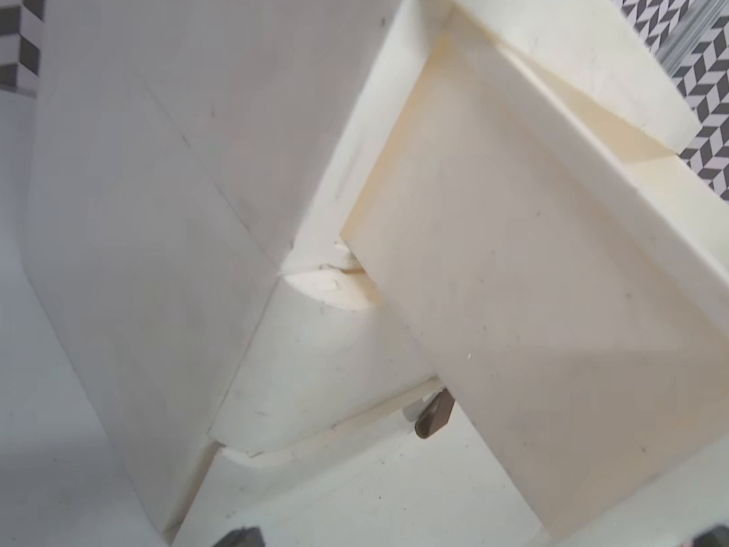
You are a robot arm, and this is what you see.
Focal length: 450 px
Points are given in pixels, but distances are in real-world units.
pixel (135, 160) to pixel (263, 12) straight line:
82 mm
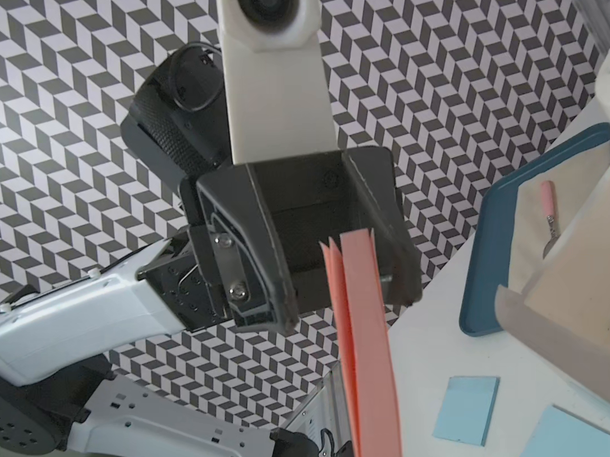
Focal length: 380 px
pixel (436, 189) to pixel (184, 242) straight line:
485 mm
